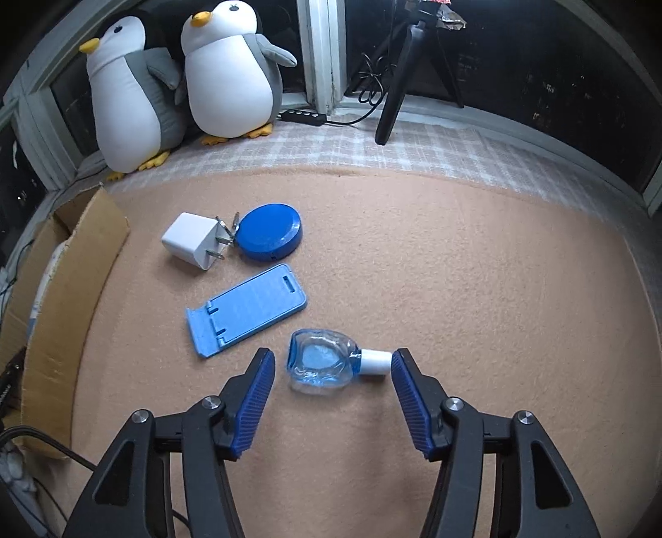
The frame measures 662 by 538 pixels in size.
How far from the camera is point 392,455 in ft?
0.378

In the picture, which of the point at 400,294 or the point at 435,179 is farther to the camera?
the point at 435,179

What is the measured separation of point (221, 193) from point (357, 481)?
0.260 metres

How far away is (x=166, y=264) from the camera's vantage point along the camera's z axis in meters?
0.186

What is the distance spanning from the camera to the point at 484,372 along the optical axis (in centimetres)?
13.3

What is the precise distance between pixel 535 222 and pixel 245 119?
1.161 feet

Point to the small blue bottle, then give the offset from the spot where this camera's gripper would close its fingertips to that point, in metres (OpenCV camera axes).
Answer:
[321,364], offset (-0.007, 0.004, 0.002)

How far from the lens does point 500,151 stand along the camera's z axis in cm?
26.6

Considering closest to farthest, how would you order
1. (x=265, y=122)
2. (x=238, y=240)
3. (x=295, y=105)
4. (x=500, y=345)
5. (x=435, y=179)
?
1. (x=500, y=345)
2. (x=238, y=240)
3. (x=435, y=179)
4. (x=265, y=122)
5. (x=295, y=105)

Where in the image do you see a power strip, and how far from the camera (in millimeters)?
(304, 117), 292 millimeters

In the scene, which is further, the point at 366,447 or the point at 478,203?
the point at 478,203

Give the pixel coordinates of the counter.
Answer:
[476, 298]

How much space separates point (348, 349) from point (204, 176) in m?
0.249

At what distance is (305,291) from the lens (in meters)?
0.167

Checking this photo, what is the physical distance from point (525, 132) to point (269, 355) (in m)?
0.507

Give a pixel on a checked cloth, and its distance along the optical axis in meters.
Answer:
[414, 141], 0.267 meters

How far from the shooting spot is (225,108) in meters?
0.233

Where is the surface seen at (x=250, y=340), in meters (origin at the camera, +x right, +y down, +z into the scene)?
(-0.051, 0.033, 0.152)

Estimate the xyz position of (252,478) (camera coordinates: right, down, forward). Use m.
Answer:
(-0.045, 0.107, 0.110)

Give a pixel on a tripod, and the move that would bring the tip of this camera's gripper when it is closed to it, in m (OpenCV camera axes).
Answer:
[397,83], offset (0.070, -0.261, 0.078)

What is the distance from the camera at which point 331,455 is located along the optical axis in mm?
117

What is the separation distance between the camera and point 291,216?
7.26 inches
